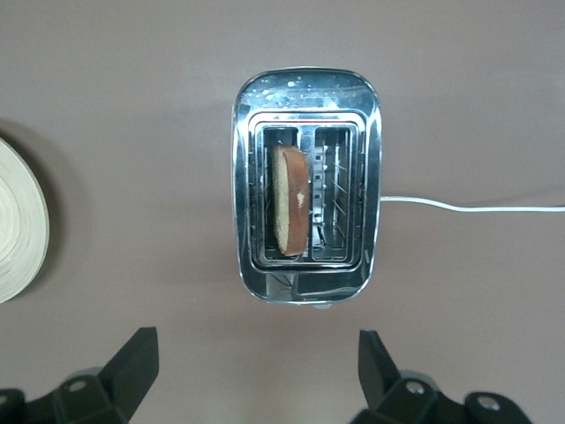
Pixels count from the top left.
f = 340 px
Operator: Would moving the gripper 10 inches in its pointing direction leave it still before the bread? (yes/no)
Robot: no
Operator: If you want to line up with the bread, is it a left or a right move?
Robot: right
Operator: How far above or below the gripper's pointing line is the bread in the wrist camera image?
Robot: up: 2.6 inches
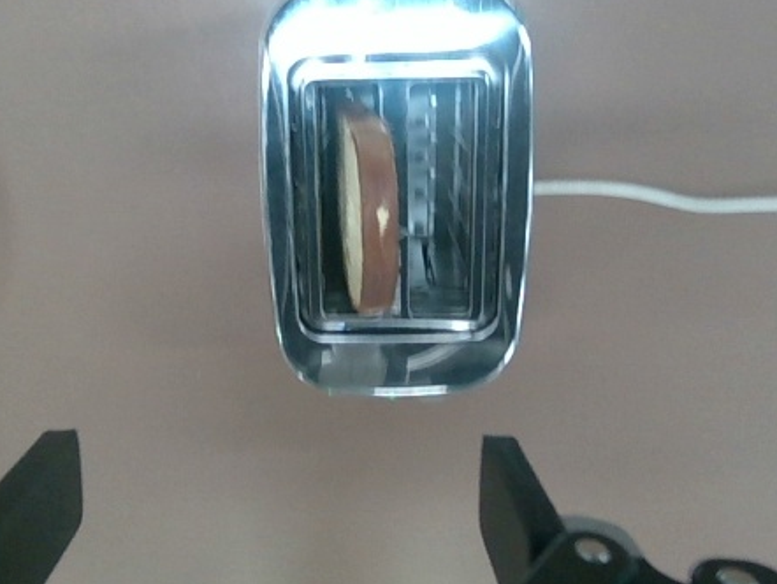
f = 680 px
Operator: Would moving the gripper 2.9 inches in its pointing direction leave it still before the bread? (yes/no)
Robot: yes
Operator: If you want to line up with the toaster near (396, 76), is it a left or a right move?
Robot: right
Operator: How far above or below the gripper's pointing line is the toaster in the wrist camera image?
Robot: up: 4.1 inches
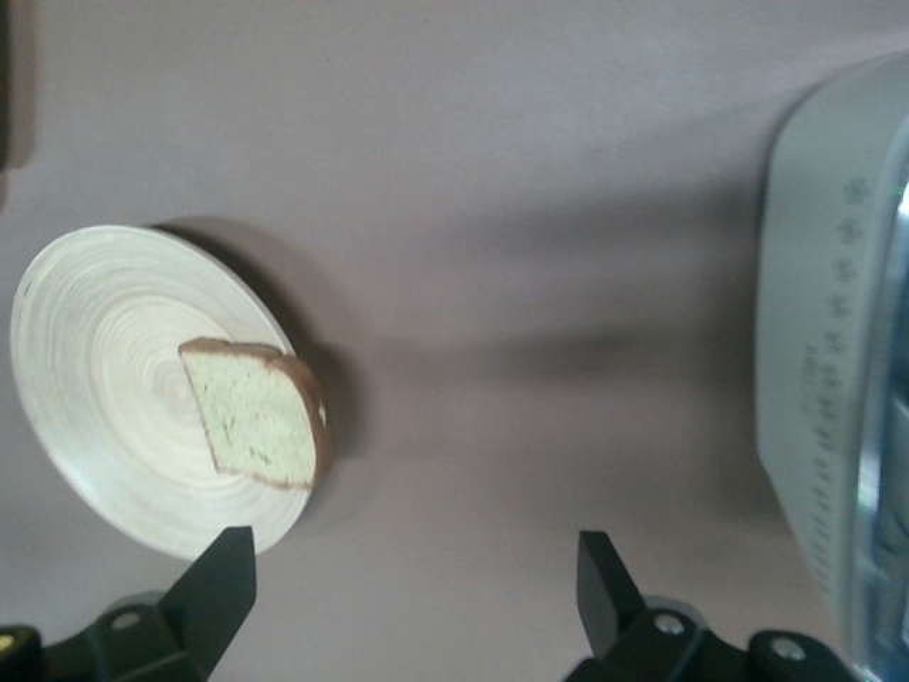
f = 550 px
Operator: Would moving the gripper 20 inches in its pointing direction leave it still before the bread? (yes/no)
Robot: no
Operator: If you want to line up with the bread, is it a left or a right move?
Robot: left
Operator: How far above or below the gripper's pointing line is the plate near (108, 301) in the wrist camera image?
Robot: up: 2.4 inches
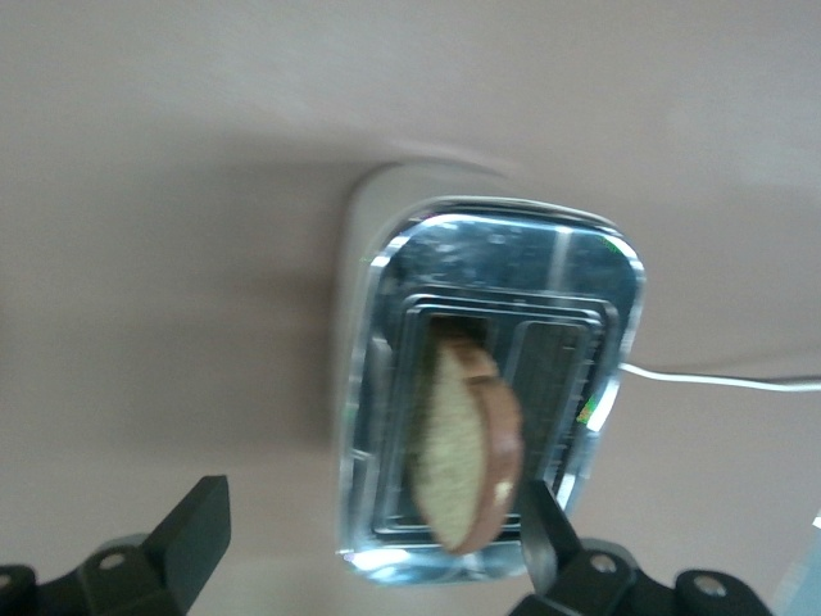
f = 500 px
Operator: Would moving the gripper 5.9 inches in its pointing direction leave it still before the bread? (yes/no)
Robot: no
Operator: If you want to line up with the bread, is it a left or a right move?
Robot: right
